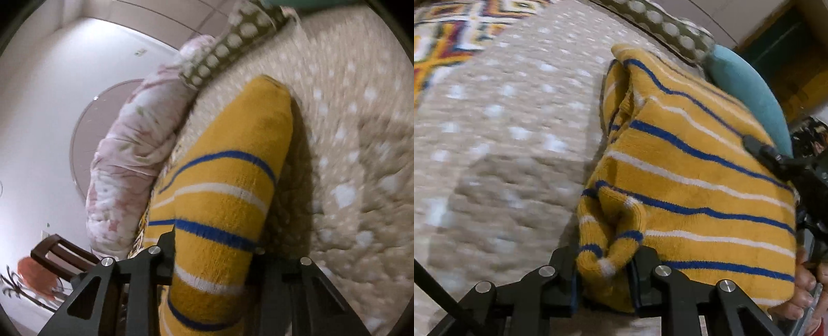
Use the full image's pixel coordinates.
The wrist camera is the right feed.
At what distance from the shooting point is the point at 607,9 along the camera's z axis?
0.445 meters

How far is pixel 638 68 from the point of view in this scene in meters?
0.172

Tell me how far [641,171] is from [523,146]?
8.2 cm

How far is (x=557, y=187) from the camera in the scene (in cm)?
13.5

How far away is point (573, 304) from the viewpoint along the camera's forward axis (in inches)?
2.46

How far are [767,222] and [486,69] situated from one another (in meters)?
0.297

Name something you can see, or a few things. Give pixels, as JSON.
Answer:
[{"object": "folded yellow striped sweater", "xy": [693, 193]}]

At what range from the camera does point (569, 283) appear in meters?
0.070

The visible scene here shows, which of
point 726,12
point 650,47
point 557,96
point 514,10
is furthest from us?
point 726,12

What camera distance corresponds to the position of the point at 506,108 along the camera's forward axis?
0.140m

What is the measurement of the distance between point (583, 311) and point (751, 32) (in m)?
2.454

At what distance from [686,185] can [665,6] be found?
2122 mm

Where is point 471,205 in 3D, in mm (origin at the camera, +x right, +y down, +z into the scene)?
(-82, 20, 94)

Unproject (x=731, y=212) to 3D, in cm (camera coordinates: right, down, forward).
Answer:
(9.2, 3.6, 15.5)

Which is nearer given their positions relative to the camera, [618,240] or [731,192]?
[618,240]

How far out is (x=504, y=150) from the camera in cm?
12.4

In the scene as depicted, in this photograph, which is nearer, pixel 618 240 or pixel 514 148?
pixel 618 240

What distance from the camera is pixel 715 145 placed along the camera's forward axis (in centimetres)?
17.2
